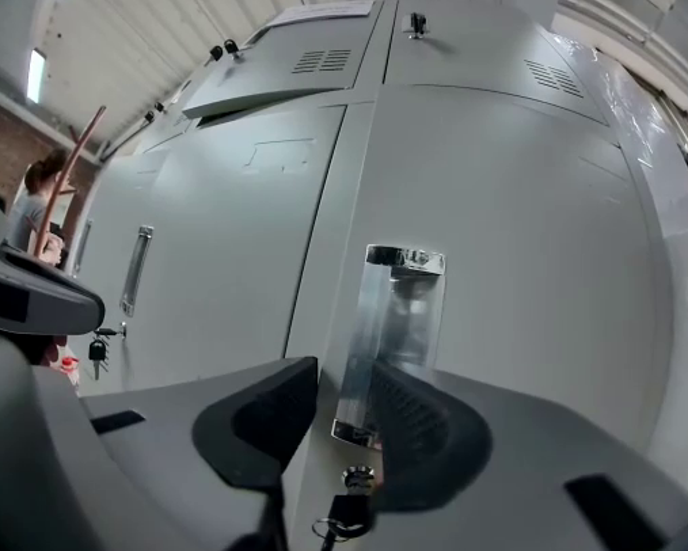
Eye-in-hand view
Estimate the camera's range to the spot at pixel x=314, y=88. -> Roughly 17.3 cm from the viewpoint.
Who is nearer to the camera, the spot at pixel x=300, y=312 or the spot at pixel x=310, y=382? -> That's the spot at pixel x=310, y=382.
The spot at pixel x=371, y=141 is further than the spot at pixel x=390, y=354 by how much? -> Approximately 2.3 cm.
